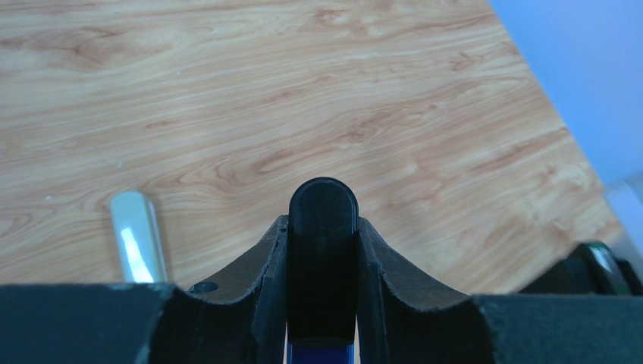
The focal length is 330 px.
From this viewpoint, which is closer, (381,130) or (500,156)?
(381,130)

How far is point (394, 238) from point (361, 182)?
0.080 metres

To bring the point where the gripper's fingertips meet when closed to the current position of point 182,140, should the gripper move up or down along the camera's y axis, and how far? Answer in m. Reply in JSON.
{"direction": "up", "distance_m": 0.066}

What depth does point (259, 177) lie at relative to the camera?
1.219 ft

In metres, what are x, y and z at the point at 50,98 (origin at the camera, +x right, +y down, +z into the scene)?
(-0.279, -0.087, 0.327)

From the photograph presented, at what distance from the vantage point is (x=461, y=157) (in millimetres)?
480

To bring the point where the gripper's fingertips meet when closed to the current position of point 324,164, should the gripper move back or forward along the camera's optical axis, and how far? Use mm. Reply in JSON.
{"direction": "forward", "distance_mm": 253}

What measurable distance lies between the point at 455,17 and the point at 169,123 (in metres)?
0.516

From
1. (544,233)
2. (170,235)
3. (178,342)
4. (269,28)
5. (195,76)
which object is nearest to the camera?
(178,342)

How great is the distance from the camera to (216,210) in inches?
13.58

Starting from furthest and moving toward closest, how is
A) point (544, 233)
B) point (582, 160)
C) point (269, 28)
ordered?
point (582, 160) → point (544, 233) → point (269, 28)

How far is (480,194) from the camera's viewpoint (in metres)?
0.468

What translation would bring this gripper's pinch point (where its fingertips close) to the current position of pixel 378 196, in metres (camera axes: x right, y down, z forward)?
(0.066, -0.003, 0.264)

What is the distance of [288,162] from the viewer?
1.275 ft

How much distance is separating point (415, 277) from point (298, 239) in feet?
0.166

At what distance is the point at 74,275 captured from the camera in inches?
11.32

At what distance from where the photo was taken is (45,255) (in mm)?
285

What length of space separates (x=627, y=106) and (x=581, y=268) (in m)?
0.586

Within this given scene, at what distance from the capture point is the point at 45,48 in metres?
0.341

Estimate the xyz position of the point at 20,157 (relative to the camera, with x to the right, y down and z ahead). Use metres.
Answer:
(-0.287, -0.026, 0.303)

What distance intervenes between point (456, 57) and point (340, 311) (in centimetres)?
54.3

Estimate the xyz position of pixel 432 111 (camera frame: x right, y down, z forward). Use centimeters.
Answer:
(15.8, -11.1, 49.1)

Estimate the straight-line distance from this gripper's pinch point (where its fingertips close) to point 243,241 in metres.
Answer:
0.217

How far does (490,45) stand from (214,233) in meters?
0.571

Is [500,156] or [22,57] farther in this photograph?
[500,156]

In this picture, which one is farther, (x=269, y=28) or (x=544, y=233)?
(x=544, y=233)

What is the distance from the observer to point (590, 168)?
0.567 m
